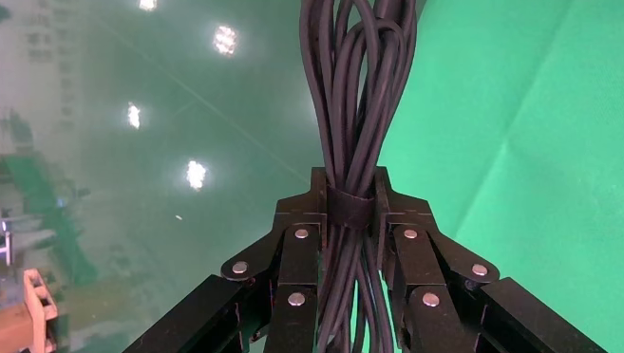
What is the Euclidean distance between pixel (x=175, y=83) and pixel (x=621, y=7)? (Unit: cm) 54.8
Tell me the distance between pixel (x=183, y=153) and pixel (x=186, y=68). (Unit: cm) 13.0
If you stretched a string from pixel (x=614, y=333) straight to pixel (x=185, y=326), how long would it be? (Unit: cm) 31.4
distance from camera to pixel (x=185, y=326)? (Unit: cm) 8.8
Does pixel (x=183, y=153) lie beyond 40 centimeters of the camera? Yes
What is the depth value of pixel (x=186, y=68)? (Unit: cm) 59.5
